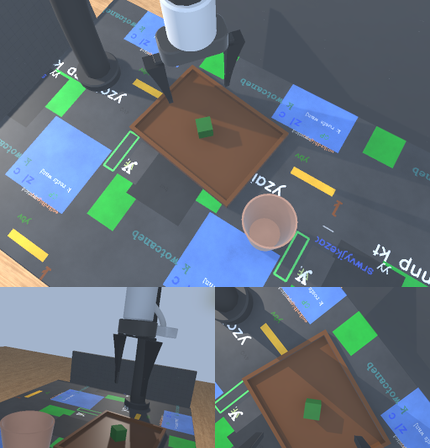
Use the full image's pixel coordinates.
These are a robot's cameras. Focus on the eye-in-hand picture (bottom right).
What distance separates the cube at [312, 409] from the camera?
Answer: 8.9 inches.
Tell me how far it is between pixel [265, 389] and pixel [384, 414].
Answer: 9.5 inches.
Relative to the camera, is pixel [362, 312] nearer than the tray at [317, 381]? Return a boolean.
Answer: False
